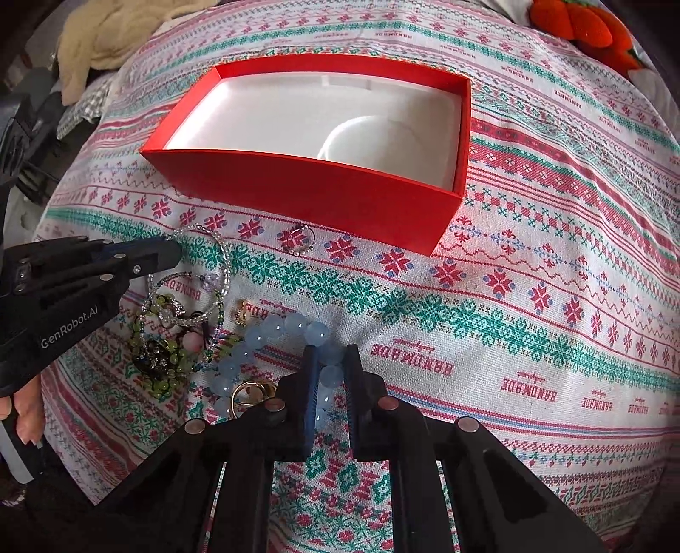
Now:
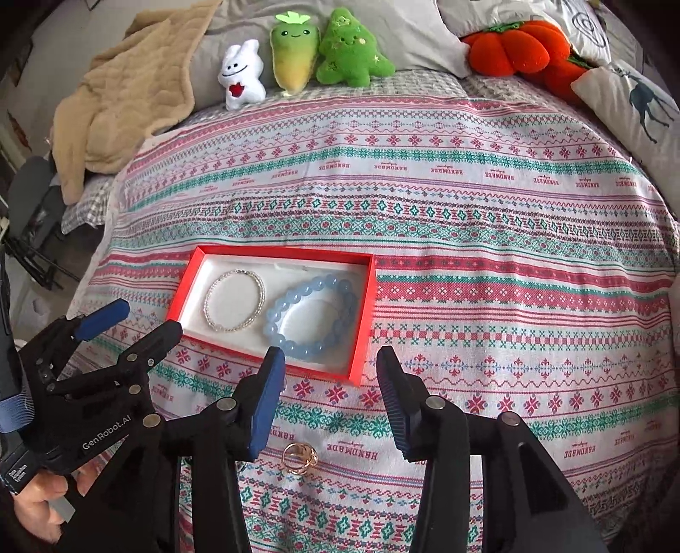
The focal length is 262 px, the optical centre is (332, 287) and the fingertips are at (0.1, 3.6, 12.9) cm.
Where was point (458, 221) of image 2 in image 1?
[533, 116]
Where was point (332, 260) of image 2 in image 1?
[409, 78]
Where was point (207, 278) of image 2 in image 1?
[218, 106]
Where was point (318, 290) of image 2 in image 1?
[386, 115]
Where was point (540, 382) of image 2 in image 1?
[620, 309]
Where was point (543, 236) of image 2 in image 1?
[610, 167]
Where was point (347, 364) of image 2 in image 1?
[446, 190]
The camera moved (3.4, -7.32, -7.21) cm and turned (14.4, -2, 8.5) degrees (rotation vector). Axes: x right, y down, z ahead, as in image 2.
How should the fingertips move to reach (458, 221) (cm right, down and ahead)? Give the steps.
In image 1: (533, 116)
Lens distortion: too large to triangulate
Depth by eye ≈ 25.1 cm
Right of the camera ≈ 13.5 cm
Down from the camera ≈ -7.0 cm
Offset = (right, down, depth) - fingertips = (13.5, -7.0, 25.1) - (0.1, 3.6, 12.9) = (13.4, -10.6, 12.2) cm
Between the fingers? no
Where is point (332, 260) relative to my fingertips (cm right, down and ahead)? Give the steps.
In image 1: (409, 78)
Lens distortion: too large to triangulate
Depth by eye ≈ 21.0 cm
Right of the camera = (x - centre x) × depth / focal length = (332 - 332) × 21.0 / 262 = 0.0 cm
Down from the camera = (y - centre y) × depth / focal length = (260 - 287) × 21.0 / 262 = -2.2 cm
Offset = (right, down, depth) - fingertips = (0.0, -2.2, 21.0) - (0.1, 3.6, 12.9) = (-0.1, -5.8, 8.1) cm
Between the fingers? no
